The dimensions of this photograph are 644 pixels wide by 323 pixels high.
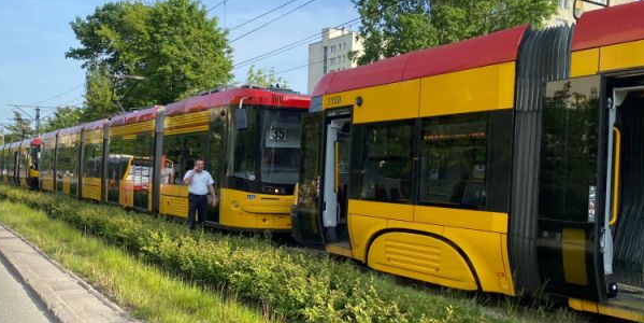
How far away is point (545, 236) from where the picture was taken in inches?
224

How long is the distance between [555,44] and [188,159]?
10.1 m

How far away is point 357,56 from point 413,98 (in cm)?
2523

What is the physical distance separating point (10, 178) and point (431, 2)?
35260 mm

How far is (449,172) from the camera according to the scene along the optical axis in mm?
6834

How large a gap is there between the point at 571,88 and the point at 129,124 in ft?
51.7

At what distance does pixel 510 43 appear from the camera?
6.28 meters

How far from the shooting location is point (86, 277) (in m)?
8.28

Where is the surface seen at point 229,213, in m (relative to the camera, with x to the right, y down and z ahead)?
(-1.97, 1.11, 12.16)

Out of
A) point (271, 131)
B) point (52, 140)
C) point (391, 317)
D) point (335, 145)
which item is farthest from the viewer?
point (52, 140)

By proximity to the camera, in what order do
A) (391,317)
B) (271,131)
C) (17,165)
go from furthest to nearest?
1. (17,165)
2. (271,131)
3. (391,317)

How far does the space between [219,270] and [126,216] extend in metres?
5.37

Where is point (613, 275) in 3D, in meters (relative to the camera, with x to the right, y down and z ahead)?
(3.16, 1.23, 6.11)

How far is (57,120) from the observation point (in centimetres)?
5961

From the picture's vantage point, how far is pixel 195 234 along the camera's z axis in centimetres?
929

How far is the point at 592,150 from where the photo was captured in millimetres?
5367

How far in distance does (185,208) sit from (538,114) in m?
10.0

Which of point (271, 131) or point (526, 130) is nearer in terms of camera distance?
point (526, 130)

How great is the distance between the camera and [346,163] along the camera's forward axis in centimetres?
951

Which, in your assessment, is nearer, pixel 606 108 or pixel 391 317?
pixel 391 317

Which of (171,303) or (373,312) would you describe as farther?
(171,303)

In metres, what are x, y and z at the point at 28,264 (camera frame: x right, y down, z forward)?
(-4.77, 1.67, 9.32)

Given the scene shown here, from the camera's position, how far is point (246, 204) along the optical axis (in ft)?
39.3
